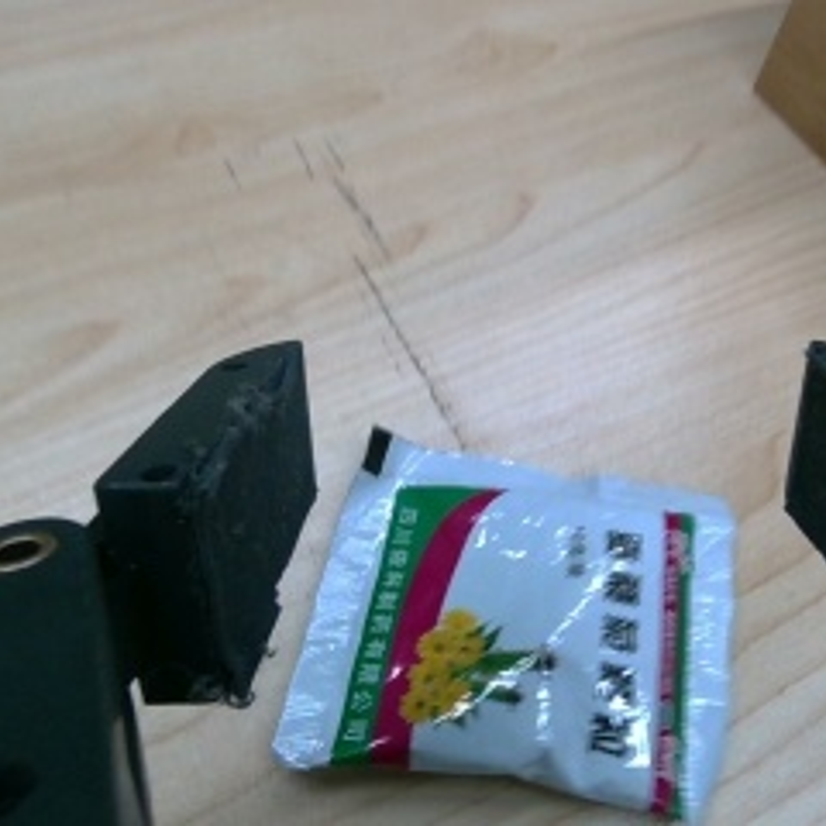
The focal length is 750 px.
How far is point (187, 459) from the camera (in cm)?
7.3
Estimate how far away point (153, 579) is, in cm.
7.2
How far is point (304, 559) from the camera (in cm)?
15.0
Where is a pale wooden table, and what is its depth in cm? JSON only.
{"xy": [32, 208], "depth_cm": 18.9}
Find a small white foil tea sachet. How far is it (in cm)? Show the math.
Position in the image: (514, 628)
Edges: (317, 594), (731, 680)
Apparent size = √((731 − 317)² + (680 − 594)²) = 423 px
Physical size ≈ 8.1 cm
Distance from the camera = focal length × physical size / apparent size = 750 × 8.1 / 423 = 14.4 cm
